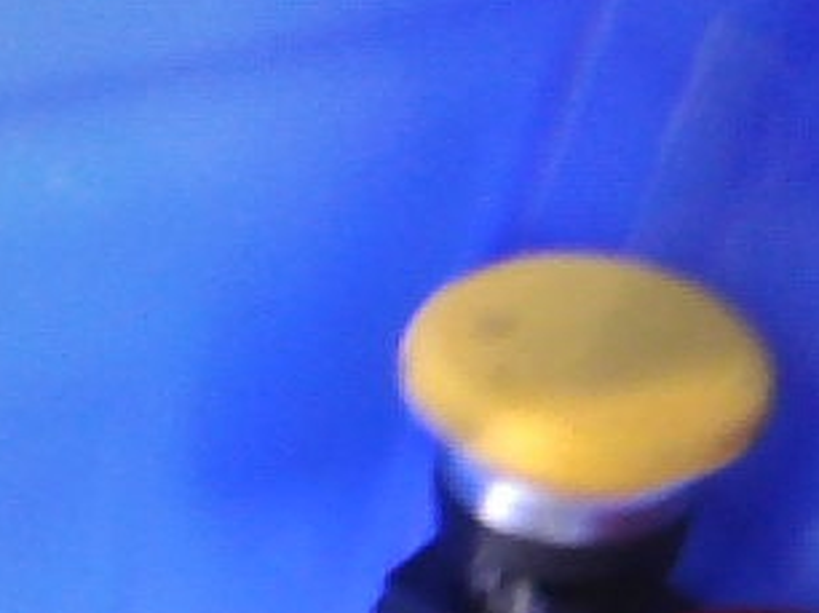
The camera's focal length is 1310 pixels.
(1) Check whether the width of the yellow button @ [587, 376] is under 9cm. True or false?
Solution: true
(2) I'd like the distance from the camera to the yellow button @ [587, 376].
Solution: 13.4cm
